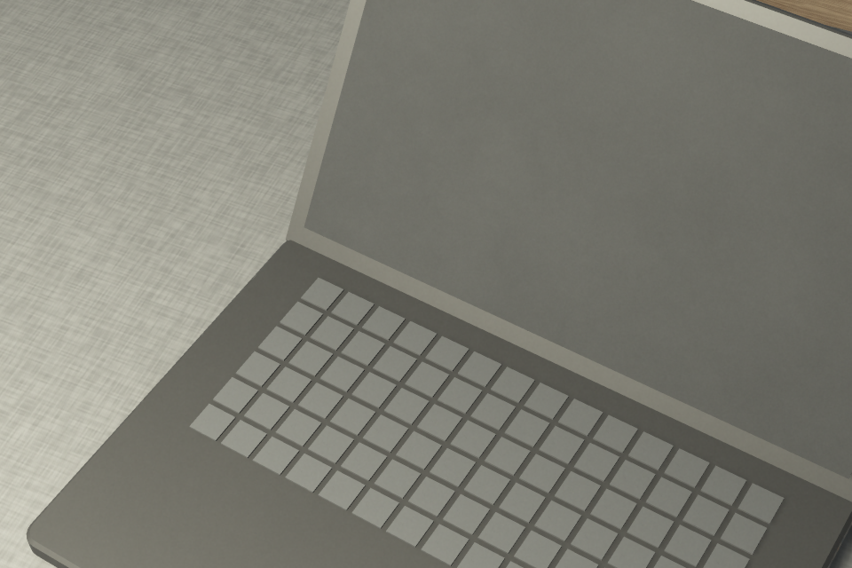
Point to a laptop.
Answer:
(523, 311)

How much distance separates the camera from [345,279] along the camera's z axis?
0.847 m

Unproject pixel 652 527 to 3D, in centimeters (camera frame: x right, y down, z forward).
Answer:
(10.4, 11.2, 74.4)

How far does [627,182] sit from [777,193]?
7.3 cm

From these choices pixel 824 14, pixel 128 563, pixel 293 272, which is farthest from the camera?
pixel 824 14

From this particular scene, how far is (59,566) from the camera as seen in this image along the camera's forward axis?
747 mm

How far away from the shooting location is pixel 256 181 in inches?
35.87

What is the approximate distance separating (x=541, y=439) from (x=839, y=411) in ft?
0.458

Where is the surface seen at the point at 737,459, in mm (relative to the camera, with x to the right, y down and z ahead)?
(148, 83, 769)

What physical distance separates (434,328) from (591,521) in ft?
0.448

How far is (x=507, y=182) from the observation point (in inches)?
31.54

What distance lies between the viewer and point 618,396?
0.794 m

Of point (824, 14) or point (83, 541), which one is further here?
point (824, 14)

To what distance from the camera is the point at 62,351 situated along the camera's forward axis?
836mm

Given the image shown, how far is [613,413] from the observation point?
2.584ft

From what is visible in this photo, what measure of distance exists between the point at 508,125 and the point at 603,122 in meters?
0.049

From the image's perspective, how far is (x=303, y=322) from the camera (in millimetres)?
827

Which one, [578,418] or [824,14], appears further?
[824,14]
